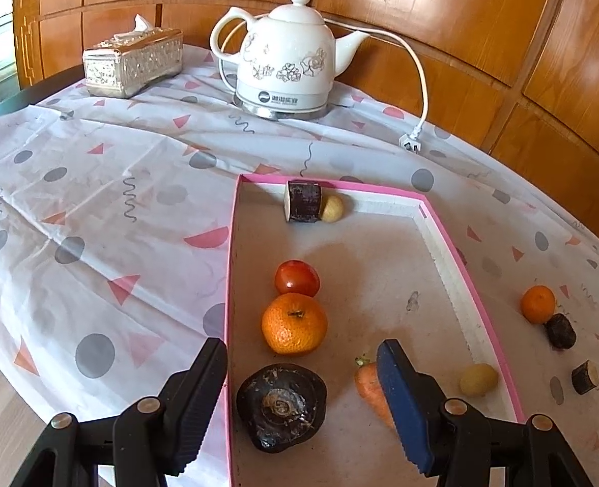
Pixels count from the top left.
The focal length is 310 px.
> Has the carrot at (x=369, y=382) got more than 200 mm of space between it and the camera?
No
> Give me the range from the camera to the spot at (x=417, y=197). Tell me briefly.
299 mm from the camera.
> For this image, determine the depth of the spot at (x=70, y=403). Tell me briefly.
It's roughly 145 mm from the lens.
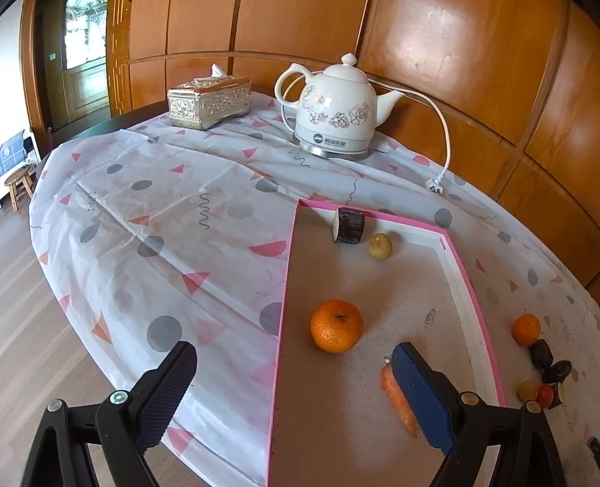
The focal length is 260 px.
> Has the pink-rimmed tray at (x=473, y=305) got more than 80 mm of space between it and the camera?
Yes
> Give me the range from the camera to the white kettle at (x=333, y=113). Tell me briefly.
388 mm from the camera.
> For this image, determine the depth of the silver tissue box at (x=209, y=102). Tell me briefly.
It's roughly 454 mm from the lens.
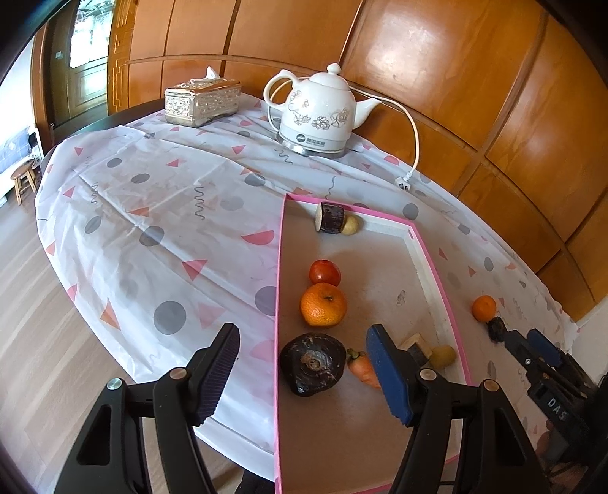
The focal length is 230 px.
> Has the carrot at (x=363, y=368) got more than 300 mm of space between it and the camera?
No
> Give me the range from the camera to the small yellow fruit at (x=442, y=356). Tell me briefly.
189 mm from the camera.
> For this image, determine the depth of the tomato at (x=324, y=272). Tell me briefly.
It's roughly 215 mm from the lens.
